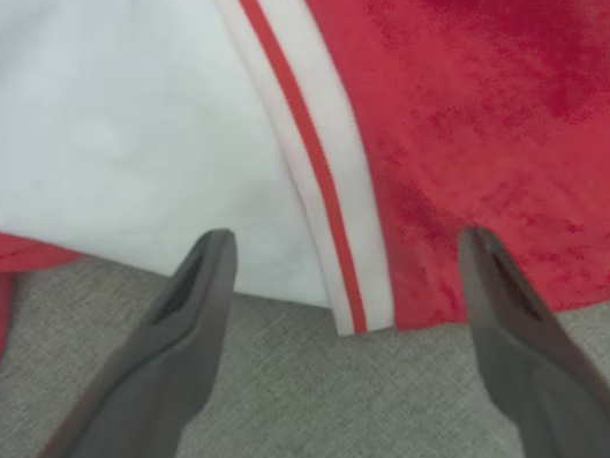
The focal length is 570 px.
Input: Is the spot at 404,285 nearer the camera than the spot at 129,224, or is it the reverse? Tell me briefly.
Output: The nearer one is the spot at 129,224.
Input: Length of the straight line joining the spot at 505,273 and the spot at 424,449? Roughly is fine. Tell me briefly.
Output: Around 9 cm.
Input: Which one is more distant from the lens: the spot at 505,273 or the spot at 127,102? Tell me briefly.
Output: the spot at 127,102
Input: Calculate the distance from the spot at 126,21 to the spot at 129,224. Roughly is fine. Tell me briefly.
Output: Around 4 cm.
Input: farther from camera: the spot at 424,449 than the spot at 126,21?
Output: Yes
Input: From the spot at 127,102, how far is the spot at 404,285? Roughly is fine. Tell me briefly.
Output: Estimated: 8 cm.
